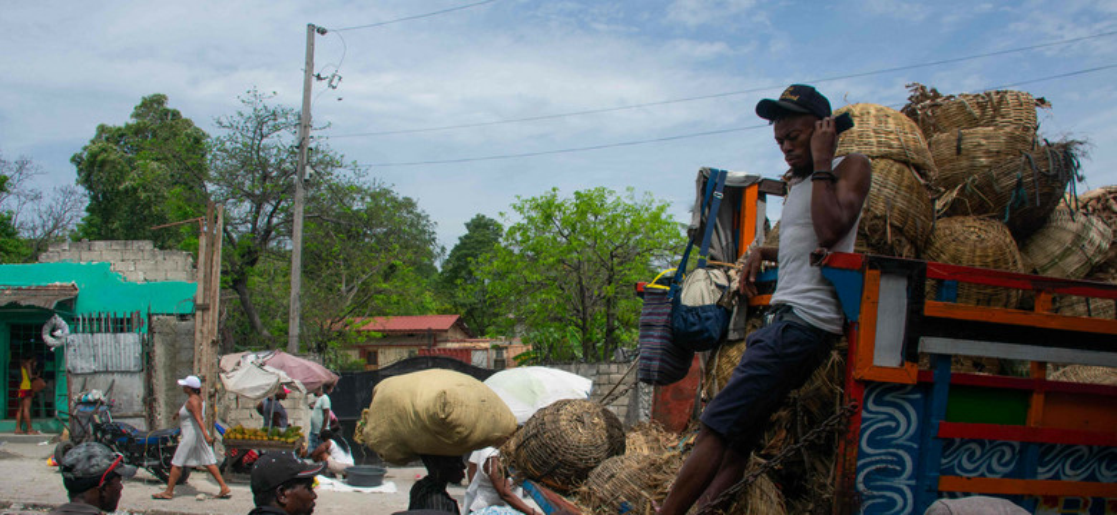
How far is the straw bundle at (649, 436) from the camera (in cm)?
534.4
